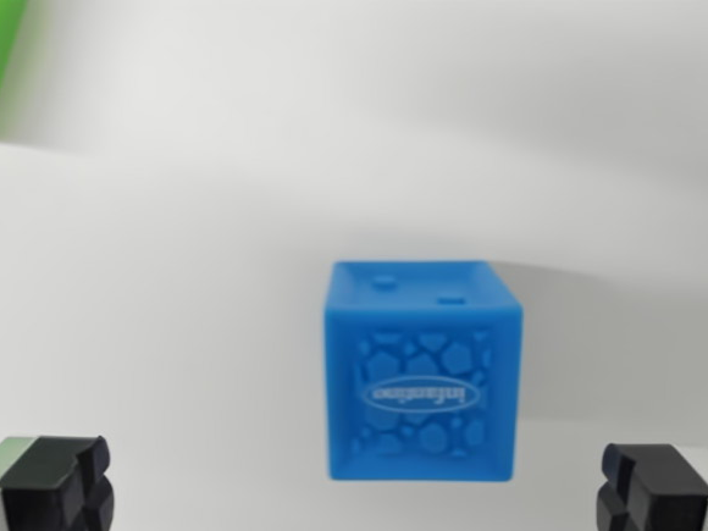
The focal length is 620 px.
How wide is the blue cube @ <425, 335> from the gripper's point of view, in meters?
0.053 m
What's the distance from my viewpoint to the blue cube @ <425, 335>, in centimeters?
17.0 cm
